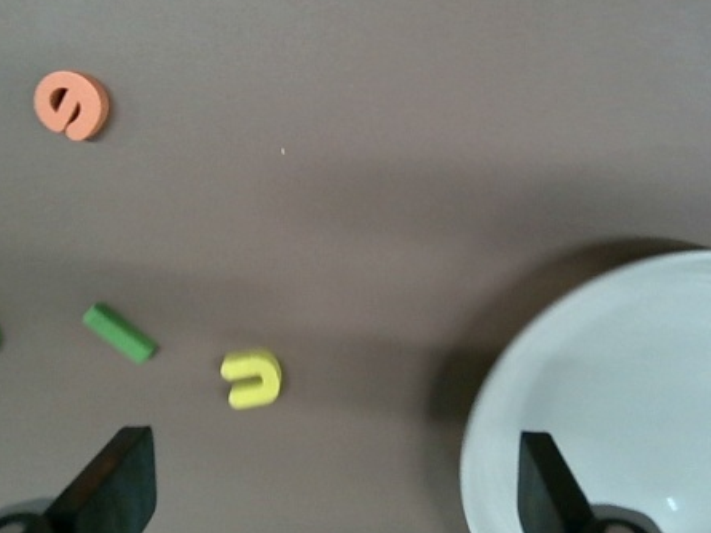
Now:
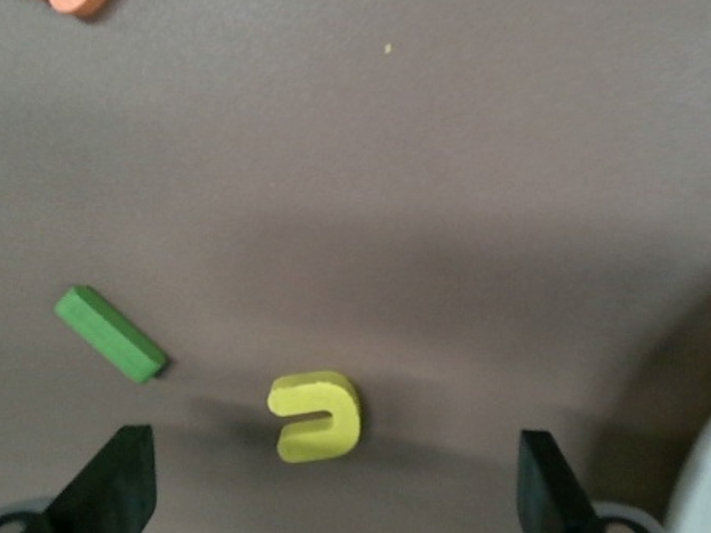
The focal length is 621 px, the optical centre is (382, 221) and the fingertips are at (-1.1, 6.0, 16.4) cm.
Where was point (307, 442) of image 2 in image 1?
[247, 396]
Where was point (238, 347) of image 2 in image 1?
[200, 336]
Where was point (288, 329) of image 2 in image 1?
[231, 323]
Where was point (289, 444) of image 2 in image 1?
[236, 397]
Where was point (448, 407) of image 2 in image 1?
[336, 365]
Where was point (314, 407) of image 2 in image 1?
[250, 373]
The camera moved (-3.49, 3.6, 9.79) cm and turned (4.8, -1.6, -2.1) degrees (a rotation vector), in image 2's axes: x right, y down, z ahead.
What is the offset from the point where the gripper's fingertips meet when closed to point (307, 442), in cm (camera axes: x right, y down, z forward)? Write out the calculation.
In image 1: (247, 396)
Lens distortion: small
Corrected for the turn = (247, 396) rotated by (-4.8, 1.6, 2.1) degrees = (254, 447)
Parallax in x = 254 - 307 = -53 px
Pixels from centre = 254 - 382 = -128 px
Depth = (focal length * move right - pixels from centre * move ahead) / parallax = (621 * (-3.49) - (-128) * 9.79) / (-53) = (-2167.29 - (-1253.12)) / (-53) = -914.17 / (-53) = 17.2 cm
Right of the camera = (x - centre x) * depth / focal length = (307 - 382) * 17.2 / 621 = -2.1 cm
Down from the camera = (y - centre y) * depth / focal length = (442 - 221) * 17.2 / 621 = 6.1 cm
Offset = (right, down, depth) - fingertips = (-2.1, 6.1, 17.2) - (-1.1, 6.0, 16.4) = (-1.0, 0.1, 0.8) cm
Would the fingertips close on that exact spot? maybe
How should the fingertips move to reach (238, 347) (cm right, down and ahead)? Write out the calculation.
In image 1: (200, 336)
Lens distortion: small
Corrected for the turn = (200, 336) rotated by (-4.8, 1.6, 2.1) degrees = (210, 383)
Parallax in y = 383 - 347 = 36 px
Pixels from centre = 383 - 221 = 162 px
Depth = (focal length * move down - pixels from centre * move ahead) / parallax = (621 * 3.6 - 162 * 9.79) / 36 = (2235.6 - 1585.98) / 36 = 649.62 / 36 = 18.0 cm
Right of the camera = (x - centre x) * depth / focal length = (238 - 382) * 18.0 / 621 = -4.2 cm
Down from the camera = (y - centre y) * depth / focal length = (347 - 221) * 18.0 / 621 = 3.7 cm
Offset = (right, down, depth) - fingertips = (-4.2, 3.7, 18.0) - (-1.1, 6.0, 16.4) = (-3.1, -2.3, 1.6) cm
Would the fingertips close on that exact spot? no
